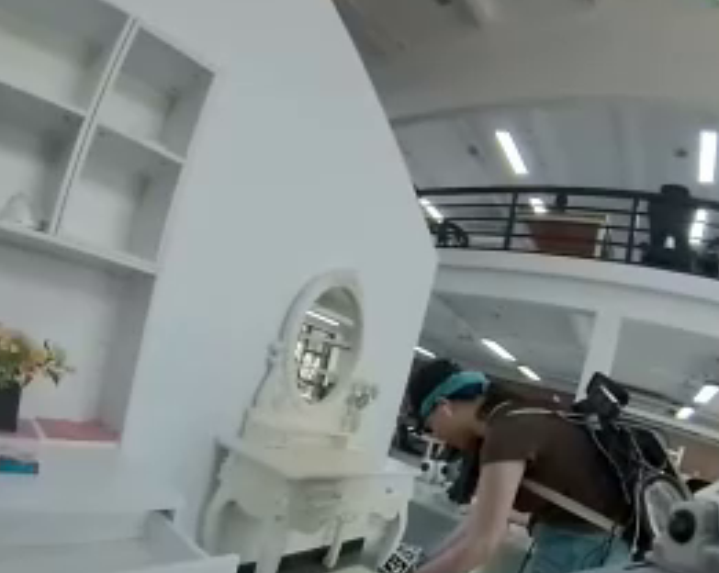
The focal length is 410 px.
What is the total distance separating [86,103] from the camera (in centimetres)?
99.0

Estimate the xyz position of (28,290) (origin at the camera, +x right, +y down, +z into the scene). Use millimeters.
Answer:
(-942, -55, 1029)

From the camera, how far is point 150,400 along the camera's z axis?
4.343ft

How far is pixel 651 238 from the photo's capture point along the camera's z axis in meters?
4.169

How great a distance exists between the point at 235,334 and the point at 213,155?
687 millimetres

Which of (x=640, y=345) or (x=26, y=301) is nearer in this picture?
(x=26, y=301)

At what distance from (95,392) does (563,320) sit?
4.956 m

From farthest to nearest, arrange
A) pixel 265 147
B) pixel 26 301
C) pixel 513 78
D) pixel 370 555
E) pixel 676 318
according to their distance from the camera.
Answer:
1. pixel 513 78
2. pixel 676 318
3. pixel 370 555
4. pixel 265 147
5. pixel 26 301

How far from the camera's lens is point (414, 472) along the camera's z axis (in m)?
1.991

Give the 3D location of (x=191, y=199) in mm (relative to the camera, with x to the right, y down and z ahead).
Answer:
(-583, -332, 1475)

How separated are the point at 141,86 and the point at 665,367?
19.201 ft

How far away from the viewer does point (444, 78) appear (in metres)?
4.497

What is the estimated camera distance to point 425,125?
492.7 centimetres

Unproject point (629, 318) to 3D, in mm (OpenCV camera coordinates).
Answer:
(2635, 156, 3836)

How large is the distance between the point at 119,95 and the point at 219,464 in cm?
142.1

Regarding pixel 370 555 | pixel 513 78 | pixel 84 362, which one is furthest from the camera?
pixel 513 78

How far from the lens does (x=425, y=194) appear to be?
17.084 feet

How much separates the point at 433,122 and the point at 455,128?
0.825 ft

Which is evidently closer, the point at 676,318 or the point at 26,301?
the point at 26,301

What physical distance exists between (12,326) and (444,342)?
210.57 inches

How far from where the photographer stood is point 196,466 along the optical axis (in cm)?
146.7

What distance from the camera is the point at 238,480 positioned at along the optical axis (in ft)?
4.683

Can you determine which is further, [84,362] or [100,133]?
[84,362]
